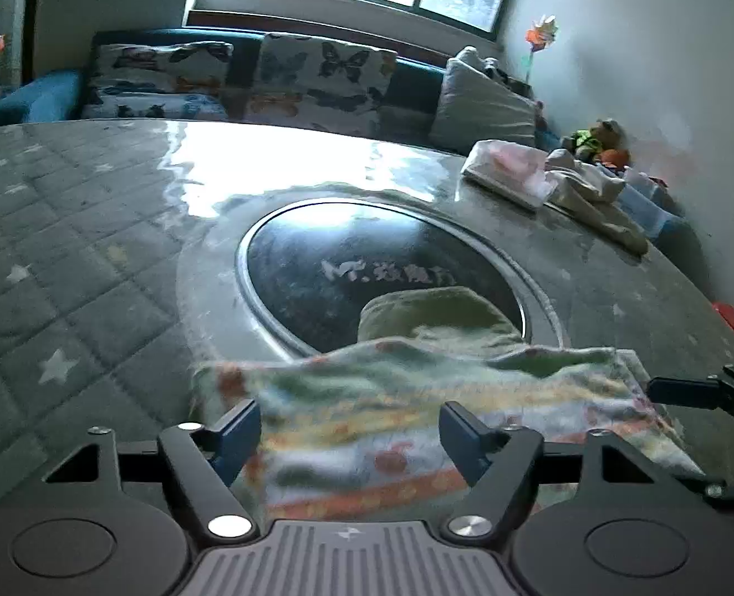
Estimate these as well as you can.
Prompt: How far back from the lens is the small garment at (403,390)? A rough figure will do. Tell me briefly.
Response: Maybe 20 centimeters.

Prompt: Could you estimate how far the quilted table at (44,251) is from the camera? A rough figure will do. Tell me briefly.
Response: About 23 centimeters from the camera.

